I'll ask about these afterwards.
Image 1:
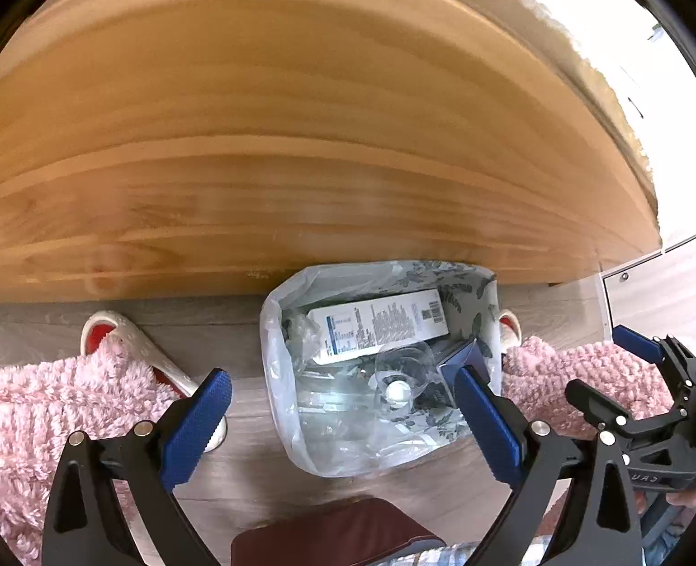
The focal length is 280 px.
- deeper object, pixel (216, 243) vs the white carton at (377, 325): The white carton at (377, 325).
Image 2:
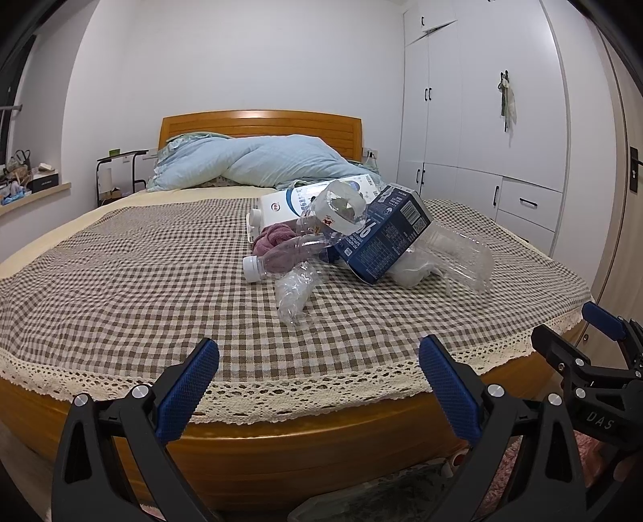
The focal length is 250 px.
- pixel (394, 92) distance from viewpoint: 1875mm.
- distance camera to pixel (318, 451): 159mm.
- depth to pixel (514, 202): 1022mm.
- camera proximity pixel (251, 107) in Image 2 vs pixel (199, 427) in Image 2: Pixel (199, 427) in Image 2.
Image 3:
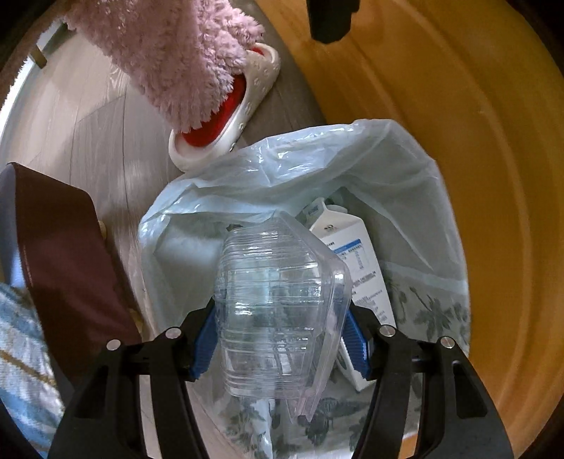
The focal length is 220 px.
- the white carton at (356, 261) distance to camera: 186mm.
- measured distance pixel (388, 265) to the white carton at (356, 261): 42mm.
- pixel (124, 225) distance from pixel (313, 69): 358mm.
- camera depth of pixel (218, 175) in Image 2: 1360mm.
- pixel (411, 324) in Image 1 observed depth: 366mm.
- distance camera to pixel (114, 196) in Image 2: 1391mm.
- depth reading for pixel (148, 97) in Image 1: 64mm.
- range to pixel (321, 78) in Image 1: 79mm.
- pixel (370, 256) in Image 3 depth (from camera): 189mm.
